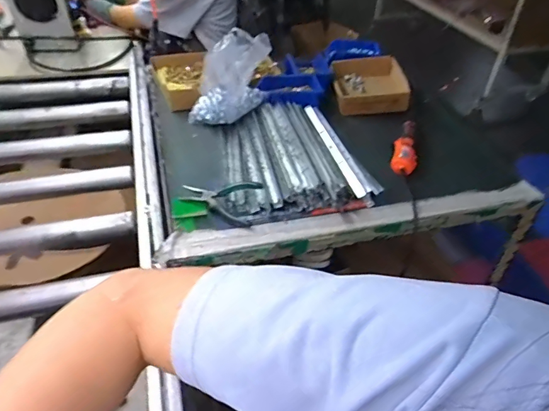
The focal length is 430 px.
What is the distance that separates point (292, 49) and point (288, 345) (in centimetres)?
273.5

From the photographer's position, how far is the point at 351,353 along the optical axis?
0.695ft

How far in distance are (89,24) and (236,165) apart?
37.67 inches

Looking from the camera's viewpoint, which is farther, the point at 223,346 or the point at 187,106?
the point at 187,106

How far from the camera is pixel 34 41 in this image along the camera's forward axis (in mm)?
1315

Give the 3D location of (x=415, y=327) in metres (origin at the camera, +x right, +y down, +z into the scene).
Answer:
(0.065, 0.057, 0.201)

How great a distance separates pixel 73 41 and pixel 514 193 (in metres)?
1.285

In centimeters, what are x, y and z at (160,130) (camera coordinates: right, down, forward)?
(-26.2, -17.3, 100.7)

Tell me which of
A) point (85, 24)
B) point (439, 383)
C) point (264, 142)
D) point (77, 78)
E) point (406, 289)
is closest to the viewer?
point (439, 383)

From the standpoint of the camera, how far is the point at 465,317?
19.3cm

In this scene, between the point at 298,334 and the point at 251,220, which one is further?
the point at 251,220

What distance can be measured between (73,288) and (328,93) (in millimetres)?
761

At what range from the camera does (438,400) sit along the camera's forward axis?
0.185 metres

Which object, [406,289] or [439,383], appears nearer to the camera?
[439,383]

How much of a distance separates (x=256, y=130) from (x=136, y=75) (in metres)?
0.494

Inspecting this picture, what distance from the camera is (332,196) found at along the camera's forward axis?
2.598 feet

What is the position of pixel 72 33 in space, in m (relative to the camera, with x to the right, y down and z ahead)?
(-0.604, -0.517, 1.322)

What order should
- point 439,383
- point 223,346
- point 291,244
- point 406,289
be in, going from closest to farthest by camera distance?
point 439,383 → point 406,289 → point 223,346 → point 291,244

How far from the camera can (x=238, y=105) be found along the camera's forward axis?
97.9 cm

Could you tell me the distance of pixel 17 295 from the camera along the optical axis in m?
0.698

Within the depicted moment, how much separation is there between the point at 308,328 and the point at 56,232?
72.6 centimetres

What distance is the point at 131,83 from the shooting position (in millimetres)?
1236

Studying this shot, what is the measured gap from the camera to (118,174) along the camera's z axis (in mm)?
939
